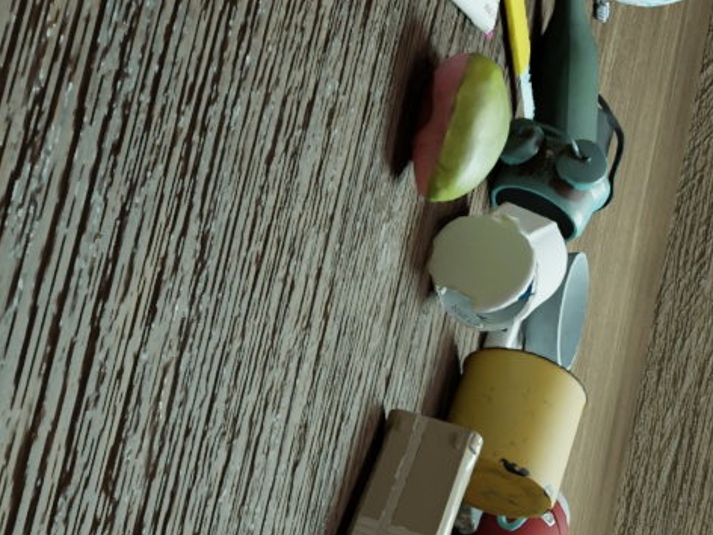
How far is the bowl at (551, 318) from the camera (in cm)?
121.6
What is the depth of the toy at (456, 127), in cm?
82.5
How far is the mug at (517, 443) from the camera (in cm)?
104.9
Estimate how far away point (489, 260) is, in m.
0.899
